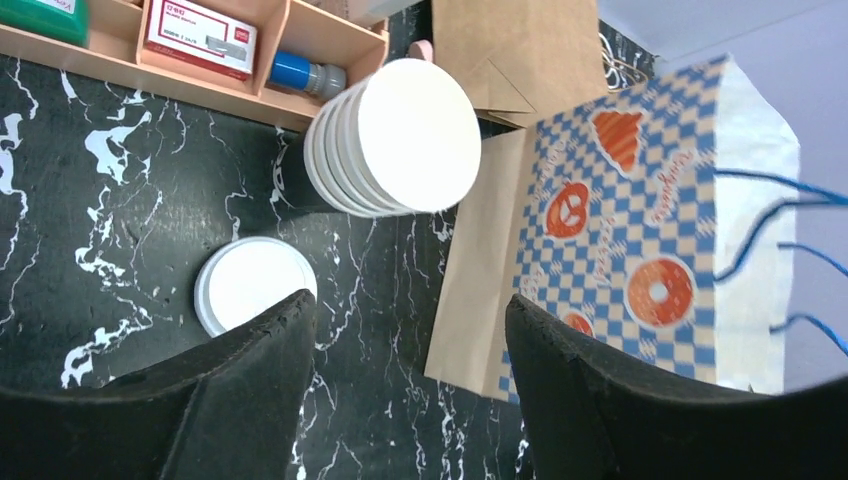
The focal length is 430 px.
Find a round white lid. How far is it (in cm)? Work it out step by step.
Pixel: (416, 119)
Endpoints: (403, 59), (435, 211)
Size in pixels = √((435 − 403)² + (211 − 59)²) = 155 px
Real size ≈ 8.6 cm
Distance = focal length × real size / size in pixels = 430 × 8.6 / 155 = 23.9 cm
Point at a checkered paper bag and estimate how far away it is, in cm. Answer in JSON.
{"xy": [605, 222], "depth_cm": 33.9}
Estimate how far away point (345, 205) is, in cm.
29.4
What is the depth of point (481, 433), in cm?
51.7
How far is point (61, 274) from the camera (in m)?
0.286
